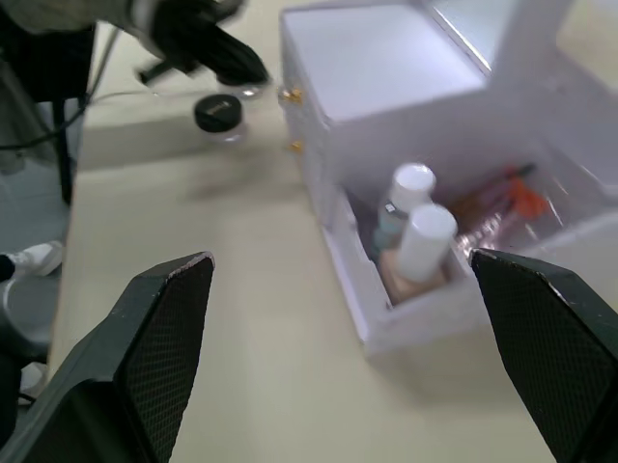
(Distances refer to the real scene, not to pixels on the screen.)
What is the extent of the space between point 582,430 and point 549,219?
271 millimetres

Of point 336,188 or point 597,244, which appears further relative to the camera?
point 336,188

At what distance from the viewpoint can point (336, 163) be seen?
0.881 ft

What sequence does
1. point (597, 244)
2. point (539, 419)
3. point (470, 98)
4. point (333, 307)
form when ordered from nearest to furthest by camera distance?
1. point (539, 419)
2. point (597, 244)
3. point (470, 98)
4. point (333, 307)

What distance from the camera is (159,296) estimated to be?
0.226ft

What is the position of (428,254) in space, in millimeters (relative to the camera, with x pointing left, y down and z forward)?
(-62, 14, 202)

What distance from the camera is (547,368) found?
72 millimetres

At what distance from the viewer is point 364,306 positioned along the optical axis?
0.874ft

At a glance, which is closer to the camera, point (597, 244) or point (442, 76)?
point (597, 244)

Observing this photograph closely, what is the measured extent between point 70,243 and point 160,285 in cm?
32.1

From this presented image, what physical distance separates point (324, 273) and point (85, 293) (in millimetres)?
195

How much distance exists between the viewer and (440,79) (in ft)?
0.874

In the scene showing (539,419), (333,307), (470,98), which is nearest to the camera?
(539,419)

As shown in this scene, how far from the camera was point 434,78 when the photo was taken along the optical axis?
0.268 m

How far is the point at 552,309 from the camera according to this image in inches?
2.77

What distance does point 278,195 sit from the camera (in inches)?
14.28

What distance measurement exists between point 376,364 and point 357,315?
1.42 inches

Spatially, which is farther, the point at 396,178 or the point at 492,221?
the point at 492,221

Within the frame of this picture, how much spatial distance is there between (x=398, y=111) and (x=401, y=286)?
0.112 metres

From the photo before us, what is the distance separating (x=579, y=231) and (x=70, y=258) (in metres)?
0.371

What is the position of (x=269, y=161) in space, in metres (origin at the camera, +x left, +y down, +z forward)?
(0.042, -0.067, 0.389)

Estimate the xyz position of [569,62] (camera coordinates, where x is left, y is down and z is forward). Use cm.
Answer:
(-18.0, -11.6, 26.5)

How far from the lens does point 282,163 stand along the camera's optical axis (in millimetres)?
387
